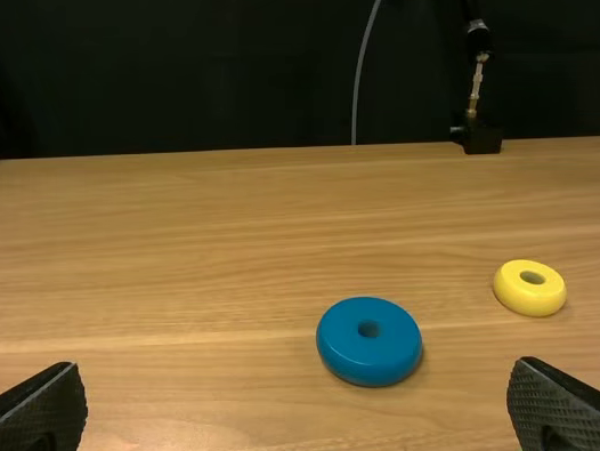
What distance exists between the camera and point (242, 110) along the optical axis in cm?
67.6

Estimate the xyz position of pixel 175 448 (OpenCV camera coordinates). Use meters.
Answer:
(-0.067, 0.120, 0.236)

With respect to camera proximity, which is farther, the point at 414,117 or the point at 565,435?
the point at 414,117

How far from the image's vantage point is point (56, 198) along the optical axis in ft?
1.614

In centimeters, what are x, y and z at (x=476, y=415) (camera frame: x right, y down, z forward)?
(10.0, 10.7, 25.3)

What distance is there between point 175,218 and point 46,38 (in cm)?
36.8

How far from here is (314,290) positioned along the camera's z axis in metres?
0.349

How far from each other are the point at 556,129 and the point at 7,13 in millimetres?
830

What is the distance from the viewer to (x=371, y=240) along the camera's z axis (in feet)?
1.345

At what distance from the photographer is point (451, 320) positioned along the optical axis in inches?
12.59

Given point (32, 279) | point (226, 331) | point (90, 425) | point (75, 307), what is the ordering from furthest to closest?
point (32, 279) → point (75, 307) → point (226, 331) → point (90, 425)

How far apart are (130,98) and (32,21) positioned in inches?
6.12

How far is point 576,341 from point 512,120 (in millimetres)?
507

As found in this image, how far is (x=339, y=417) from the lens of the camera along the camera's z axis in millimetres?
252

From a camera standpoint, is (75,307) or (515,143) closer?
(75,307)

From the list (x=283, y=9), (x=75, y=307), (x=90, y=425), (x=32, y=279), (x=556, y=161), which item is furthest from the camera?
(x=283, y=9)

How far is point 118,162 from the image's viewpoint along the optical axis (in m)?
0.575

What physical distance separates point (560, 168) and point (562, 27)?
0.256 meters

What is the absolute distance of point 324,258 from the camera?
38.6 cm

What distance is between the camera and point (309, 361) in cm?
28.8

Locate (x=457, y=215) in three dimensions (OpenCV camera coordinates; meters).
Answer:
(0.157, -0.010, 0.447)

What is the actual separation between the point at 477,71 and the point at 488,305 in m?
0.365

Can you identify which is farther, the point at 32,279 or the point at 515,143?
the point at 515,143
